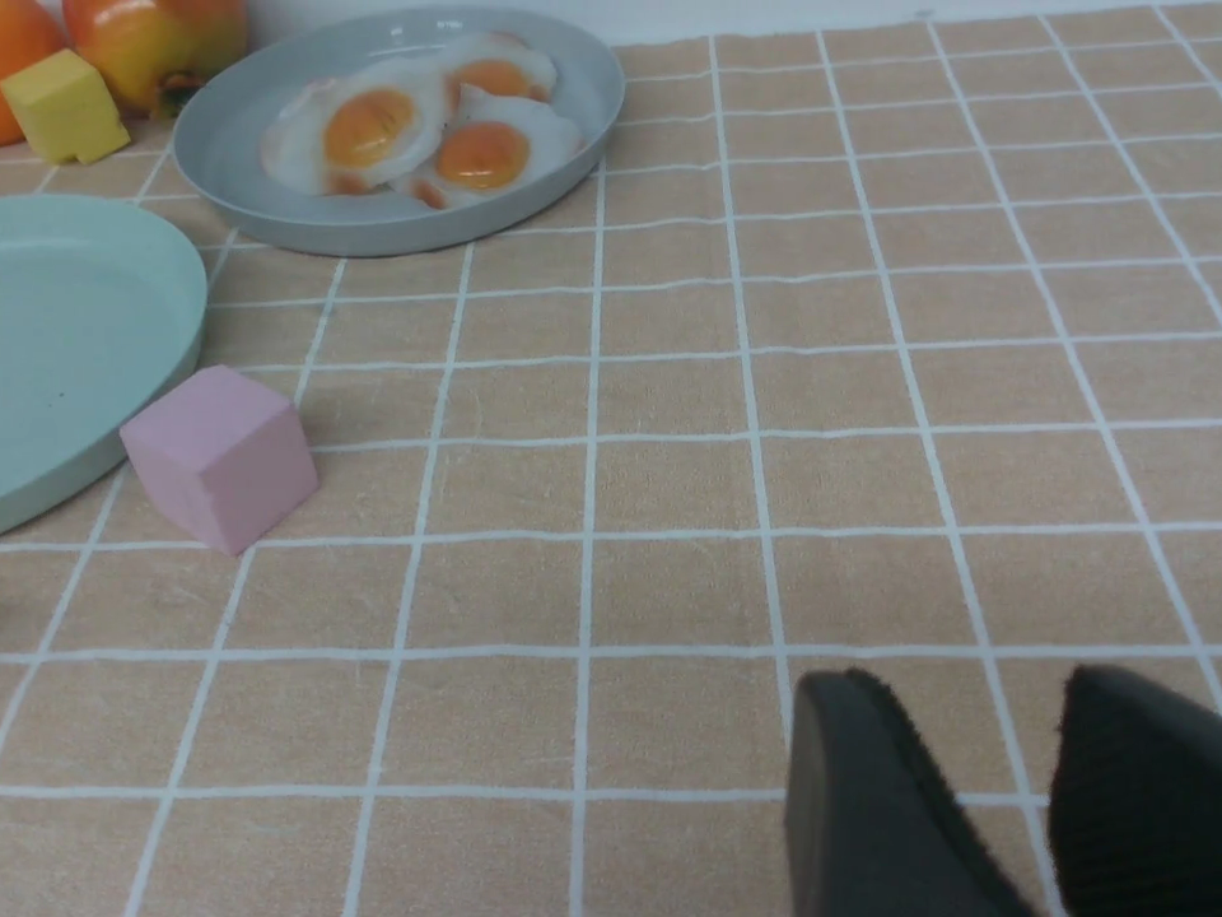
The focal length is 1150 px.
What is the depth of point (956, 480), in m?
0.316
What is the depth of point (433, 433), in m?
0.357
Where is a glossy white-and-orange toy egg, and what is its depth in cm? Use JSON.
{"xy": [354, 135], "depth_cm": 46.8}
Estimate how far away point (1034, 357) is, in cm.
34.9
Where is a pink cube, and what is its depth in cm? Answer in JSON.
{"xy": [218, 447], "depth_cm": 30.8}
